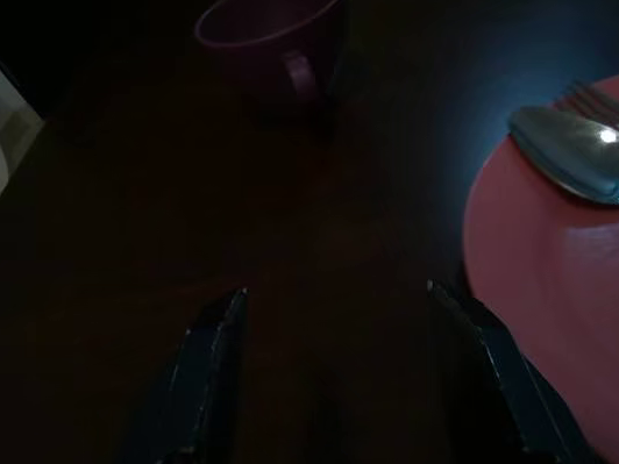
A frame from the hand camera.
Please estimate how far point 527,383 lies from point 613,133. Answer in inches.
6.7 inches
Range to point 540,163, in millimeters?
211 millimeters
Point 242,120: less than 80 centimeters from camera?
yes
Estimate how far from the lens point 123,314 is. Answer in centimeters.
23.7 centimeters
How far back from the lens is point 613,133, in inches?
7.8 inches
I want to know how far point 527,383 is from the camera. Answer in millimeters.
72 millimeters
